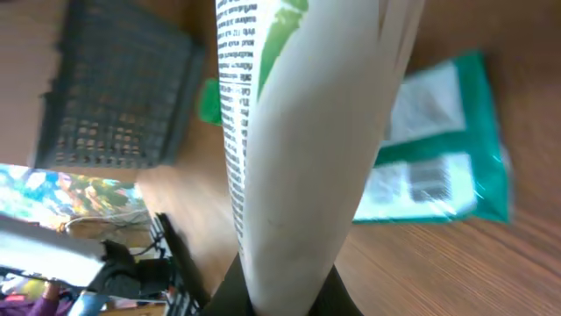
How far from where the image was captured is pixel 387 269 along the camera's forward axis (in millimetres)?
264

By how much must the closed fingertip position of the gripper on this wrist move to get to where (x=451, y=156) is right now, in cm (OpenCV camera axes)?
(13.9, -3.5, 13.0)

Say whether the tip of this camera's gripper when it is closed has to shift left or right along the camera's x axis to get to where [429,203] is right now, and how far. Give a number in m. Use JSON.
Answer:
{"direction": "right", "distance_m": 0.125}

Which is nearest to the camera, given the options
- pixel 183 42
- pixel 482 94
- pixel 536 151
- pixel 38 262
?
pixel 536 151

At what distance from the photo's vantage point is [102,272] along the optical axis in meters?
0.470

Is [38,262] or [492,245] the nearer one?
[492,245]

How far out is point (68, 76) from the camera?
0.536m

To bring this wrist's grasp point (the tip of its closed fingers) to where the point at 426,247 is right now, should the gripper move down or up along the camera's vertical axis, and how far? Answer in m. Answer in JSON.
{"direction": "down", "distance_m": 0.043}

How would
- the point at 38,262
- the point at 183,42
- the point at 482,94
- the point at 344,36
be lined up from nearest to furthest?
the point at 344,36 < the point at 482,94 < the point at 38,262 < the point at 183,42

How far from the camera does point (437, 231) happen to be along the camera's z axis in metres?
0.237

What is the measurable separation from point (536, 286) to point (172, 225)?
0.649 metres

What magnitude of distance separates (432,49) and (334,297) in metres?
0.281

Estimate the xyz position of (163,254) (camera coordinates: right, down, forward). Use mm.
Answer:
(-246, 209, 609)

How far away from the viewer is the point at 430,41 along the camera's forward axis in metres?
0.272

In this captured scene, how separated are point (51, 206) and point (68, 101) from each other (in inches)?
95.91

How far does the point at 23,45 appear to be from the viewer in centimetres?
65.6

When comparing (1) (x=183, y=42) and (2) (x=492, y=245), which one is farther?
(1) (x=183, y=42)

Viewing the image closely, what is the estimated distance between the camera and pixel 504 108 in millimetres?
218

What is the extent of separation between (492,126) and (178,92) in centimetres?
63.8

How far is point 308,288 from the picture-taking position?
0.066m

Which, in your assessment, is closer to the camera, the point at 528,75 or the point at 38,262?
the point at 528,75

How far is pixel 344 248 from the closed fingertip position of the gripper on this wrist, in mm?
230

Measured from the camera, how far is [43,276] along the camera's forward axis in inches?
17.09

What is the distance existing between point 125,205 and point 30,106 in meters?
2.241

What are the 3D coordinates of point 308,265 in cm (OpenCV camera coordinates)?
(0.7, 2.4, 6.4)

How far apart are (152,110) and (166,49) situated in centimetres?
14.1

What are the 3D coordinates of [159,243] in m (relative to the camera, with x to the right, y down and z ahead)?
(-0.267, 0.195, 0.640)
